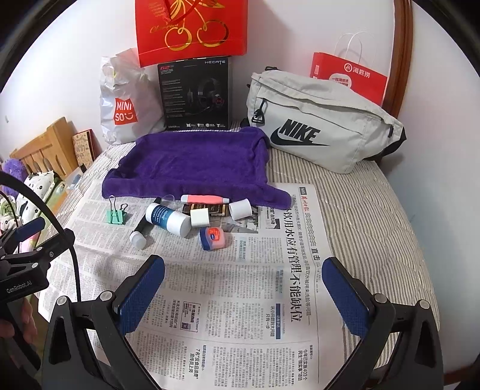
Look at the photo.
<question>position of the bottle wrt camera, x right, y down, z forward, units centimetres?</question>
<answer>-11.5, 2.4, 26.6</answer>
